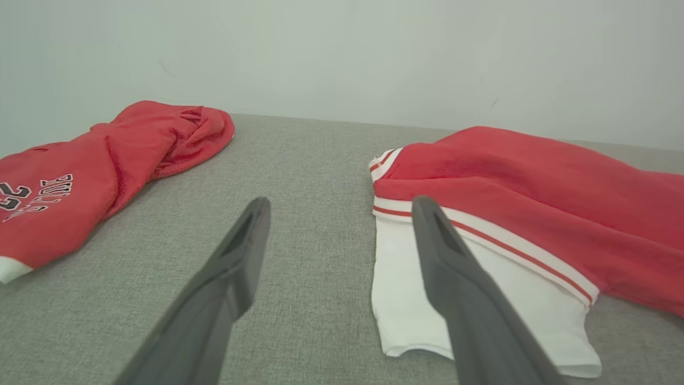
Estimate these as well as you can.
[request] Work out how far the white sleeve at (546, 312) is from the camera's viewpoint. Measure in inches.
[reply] 8 in.
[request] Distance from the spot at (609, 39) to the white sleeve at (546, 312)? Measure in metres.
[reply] 0.59 m.
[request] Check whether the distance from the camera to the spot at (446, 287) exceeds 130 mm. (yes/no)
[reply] No.
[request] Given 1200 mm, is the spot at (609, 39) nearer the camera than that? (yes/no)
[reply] Yes.
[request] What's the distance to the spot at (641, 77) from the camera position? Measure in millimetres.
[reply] 610 mm.
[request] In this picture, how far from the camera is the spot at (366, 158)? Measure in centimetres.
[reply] 37 cm.
